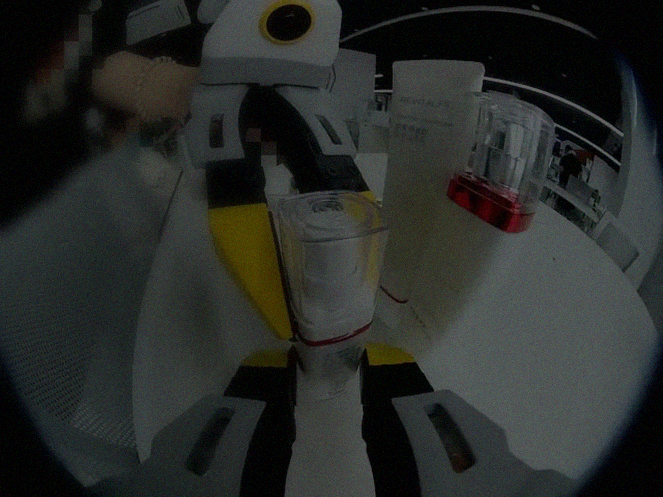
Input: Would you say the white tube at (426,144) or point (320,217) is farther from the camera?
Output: The white tube at (426,144)
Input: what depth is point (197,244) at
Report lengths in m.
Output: Roughly 0.257 m
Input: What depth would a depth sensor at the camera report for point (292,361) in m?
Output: Roughly 0.091 m
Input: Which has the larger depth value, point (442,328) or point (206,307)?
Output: Point (206,307)
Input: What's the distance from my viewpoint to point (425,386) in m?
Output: Roughly 0.063 m
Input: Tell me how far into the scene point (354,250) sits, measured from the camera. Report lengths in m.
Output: Roughly 0.059 m
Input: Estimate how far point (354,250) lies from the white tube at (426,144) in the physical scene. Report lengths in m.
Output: Roughly 0.079 m
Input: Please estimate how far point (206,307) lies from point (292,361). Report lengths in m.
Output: Roughly 0.129 m
